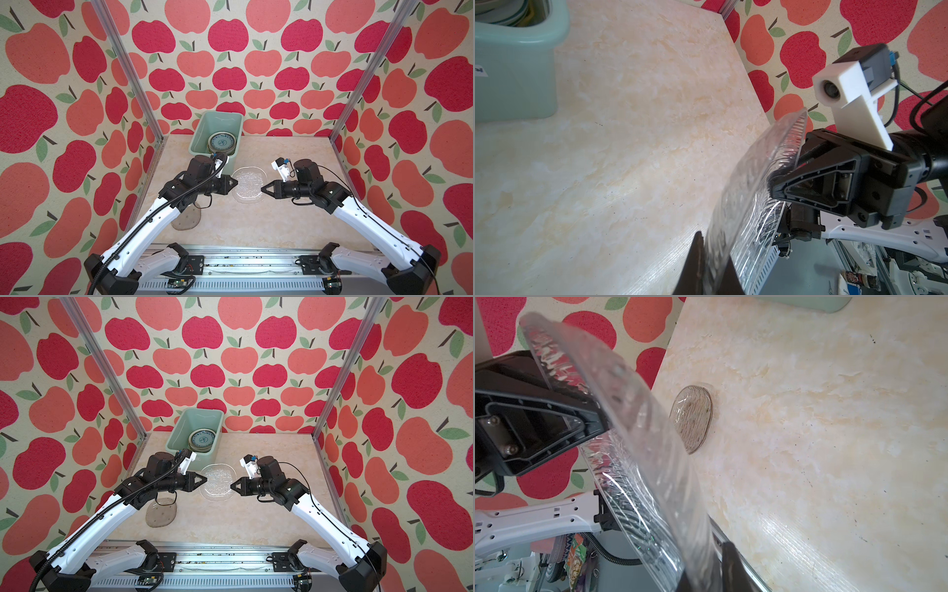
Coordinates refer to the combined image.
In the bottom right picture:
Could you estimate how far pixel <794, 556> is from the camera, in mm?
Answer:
319 mm.
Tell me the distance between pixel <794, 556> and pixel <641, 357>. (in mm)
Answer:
629 mm.
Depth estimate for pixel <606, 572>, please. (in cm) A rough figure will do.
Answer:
69 cm.
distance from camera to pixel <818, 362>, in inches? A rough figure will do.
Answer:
13 in.
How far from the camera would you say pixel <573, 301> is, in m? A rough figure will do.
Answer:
0.53 m.
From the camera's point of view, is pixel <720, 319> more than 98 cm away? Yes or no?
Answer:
No.
